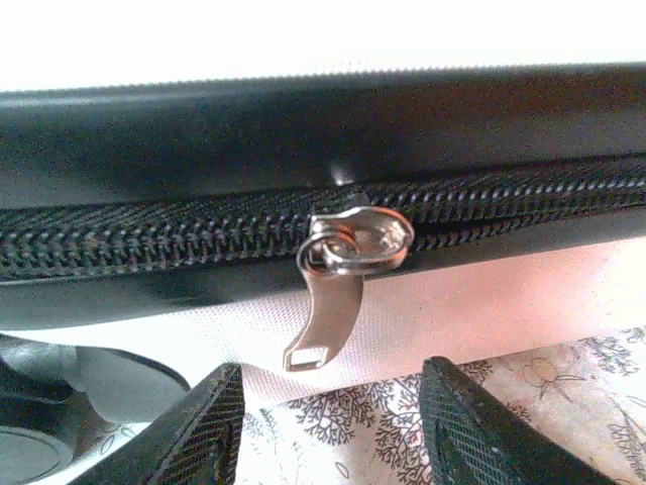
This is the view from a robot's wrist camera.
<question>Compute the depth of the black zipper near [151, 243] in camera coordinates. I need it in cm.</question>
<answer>6.7cm</answer>
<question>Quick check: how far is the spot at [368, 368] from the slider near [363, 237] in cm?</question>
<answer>7.2cm</answer>
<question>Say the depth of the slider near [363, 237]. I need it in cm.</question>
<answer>7.2cm</answer>
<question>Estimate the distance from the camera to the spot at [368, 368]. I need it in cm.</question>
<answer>13.0cm</answer>
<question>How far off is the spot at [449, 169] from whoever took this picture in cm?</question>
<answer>7.3cm</answer>
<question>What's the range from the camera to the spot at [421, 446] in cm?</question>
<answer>14.5cm</answer>
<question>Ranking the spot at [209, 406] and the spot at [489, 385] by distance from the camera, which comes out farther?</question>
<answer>The spot at [489, 385]</answer>
